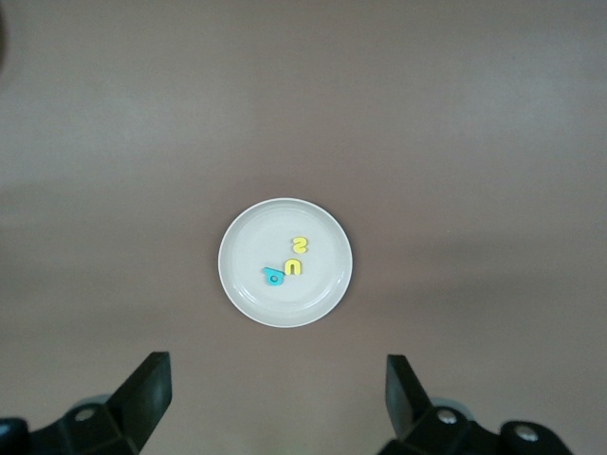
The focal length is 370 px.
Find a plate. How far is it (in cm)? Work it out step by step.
Position in the image: (285, 253)
Opposite edges: (218, 263), (352, 263)
Apparent size = 352 - 218 = 134 px
True size ≈ 19.9 cm
Depth = focal length × true size / apparent size = 370 × 19.9 / 134 = 54.9 cm
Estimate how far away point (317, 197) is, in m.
0.552
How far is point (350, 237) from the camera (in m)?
0.562
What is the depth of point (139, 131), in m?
0.533
